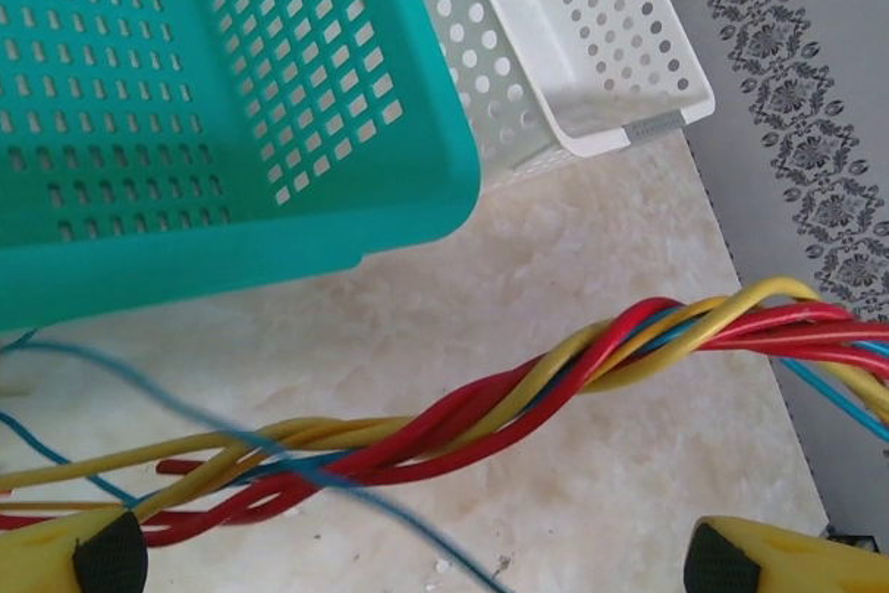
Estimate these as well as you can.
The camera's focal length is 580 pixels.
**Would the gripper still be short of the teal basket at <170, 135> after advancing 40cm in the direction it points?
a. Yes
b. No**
b

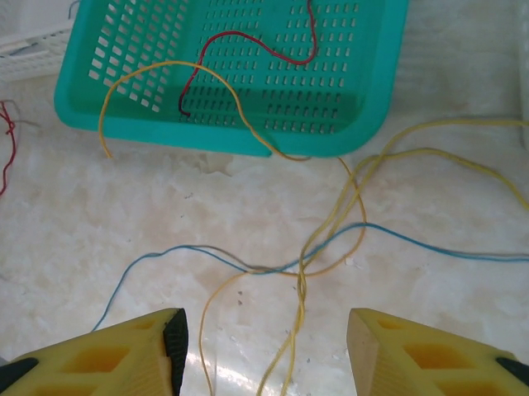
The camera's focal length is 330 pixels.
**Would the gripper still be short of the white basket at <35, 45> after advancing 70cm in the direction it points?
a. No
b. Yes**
a

